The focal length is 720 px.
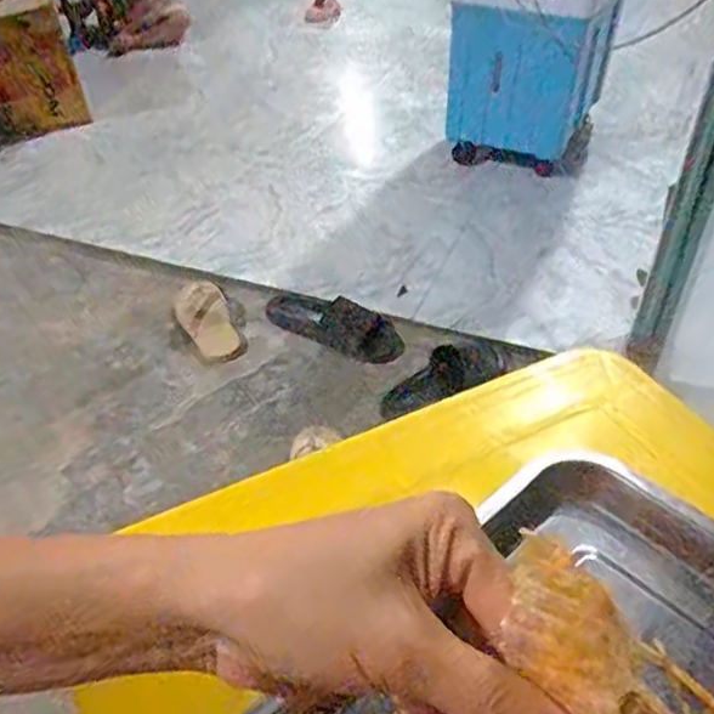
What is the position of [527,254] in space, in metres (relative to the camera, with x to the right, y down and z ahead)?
(0.379, -0.228, 1.599)

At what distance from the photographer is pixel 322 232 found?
1631 mm

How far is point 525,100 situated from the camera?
173.5cm

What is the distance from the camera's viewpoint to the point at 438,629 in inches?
8.34

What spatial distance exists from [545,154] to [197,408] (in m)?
1.122

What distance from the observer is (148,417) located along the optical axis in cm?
124.3

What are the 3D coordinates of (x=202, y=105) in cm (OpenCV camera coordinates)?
(-48.9, -79.6, 227.0)

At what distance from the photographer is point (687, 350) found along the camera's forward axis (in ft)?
3.843

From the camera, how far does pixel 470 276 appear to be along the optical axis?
152.1 cm

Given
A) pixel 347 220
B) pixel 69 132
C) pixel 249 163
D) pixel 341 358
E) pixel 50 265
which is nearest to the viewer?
pixel 341 358

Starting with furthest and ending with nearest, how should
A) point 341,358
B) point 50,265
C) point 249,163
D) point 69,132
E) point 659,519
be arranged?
1. point 69,132
2. point 249,163
3. point 50,265
4. point 341,358
5. point 659,519

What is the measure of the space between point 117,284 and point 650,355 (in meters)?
1.045

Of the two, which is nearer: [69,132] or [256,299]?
[256,299]

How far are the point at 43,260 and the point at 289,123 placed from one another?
2.856 feet

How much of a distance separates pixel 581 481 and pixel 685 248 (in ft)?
2.727

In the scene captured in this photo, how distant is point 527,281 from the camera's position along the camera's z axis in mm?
1510

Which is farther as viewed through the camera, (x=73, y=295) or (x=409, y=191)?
(x=409, y=191)

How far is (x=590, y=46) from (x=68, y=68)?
1.412 metres

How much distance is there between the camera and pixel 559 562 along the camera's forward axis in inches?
8.20

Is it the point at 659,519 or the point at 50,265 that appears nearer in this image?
the point at 659,519

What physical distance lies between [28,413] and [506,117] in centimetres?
127.4

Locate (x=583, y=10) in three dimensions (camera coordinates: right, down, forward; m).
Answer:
(0.502, -0.768, 1.594)

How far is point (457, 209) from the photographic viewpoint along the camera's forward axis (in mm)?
1720
